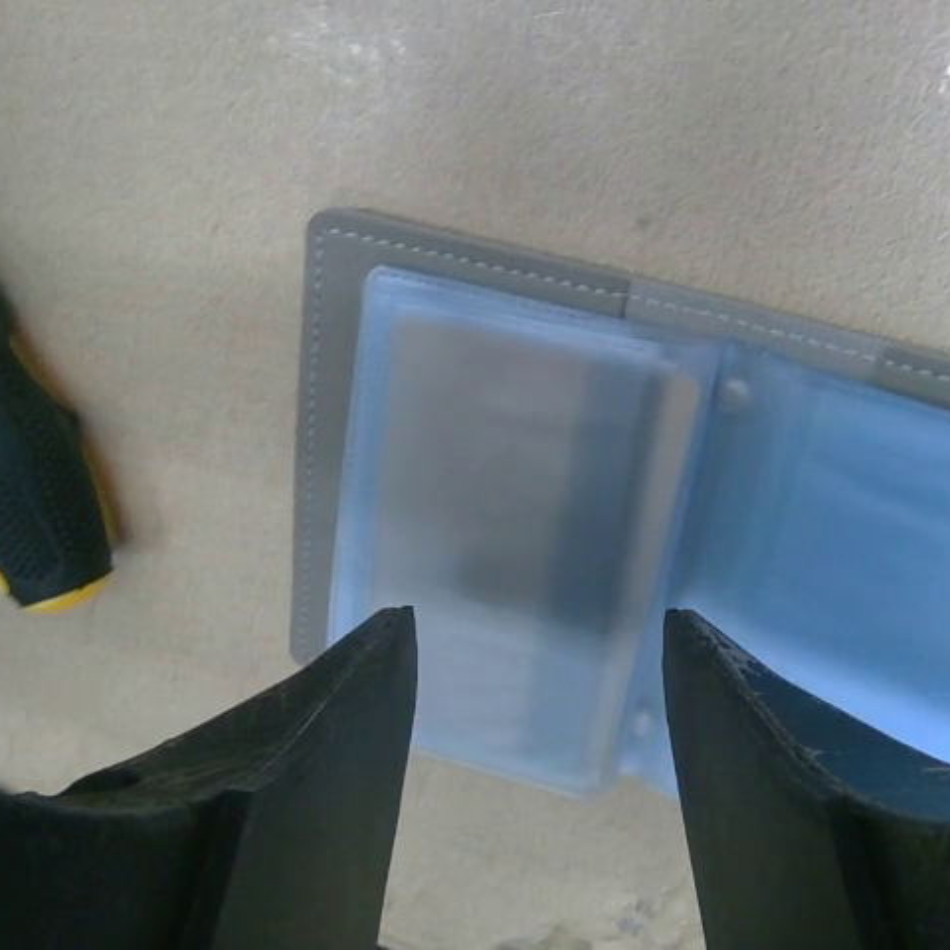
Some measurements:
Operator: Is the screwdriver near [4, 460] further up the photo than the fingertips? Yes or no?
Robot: yes
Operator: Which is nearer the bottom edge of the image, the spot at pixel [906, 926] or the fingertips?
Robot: the spot at pixel [906, 926]
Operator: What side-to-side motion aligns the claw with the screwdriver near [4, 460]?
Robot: 0.11 meters to the left
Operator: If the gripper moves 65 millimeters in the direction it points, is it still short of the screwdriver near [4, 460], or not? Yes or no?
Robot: no
